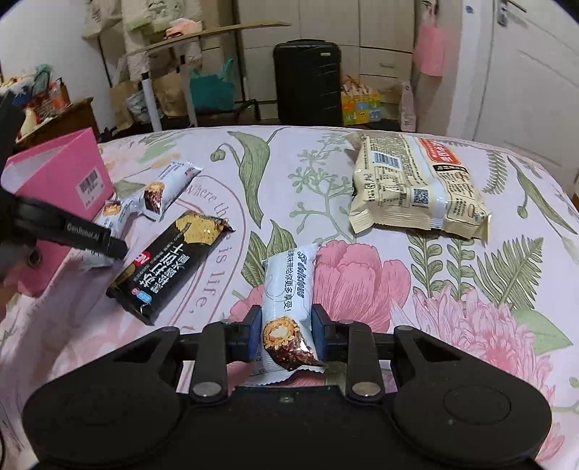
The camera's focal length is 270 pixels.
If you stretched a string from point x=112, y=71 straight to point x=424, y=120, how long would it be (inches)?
80.6 inches
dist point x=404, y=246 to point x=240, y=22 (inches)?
61.9 inches
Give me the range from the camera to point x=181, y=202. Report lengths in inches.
11.3 inches
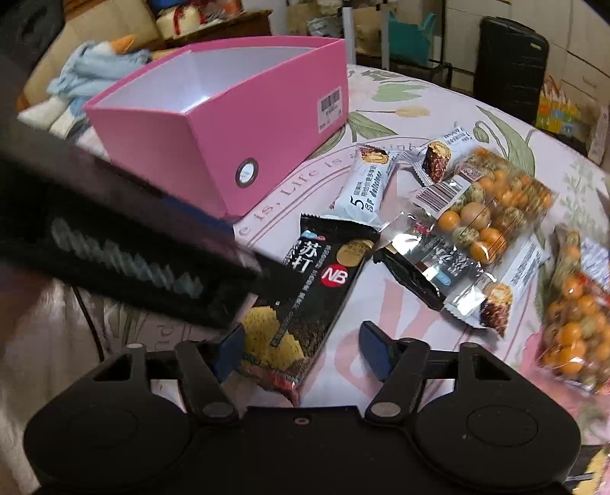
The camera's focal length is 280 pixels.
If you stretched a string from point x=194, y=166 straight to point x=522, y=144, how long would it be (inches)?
14.6 inches
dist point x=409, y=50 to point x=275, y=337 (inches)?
59.2 inches
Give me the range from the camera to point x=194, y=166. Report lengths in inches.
7.5 inches
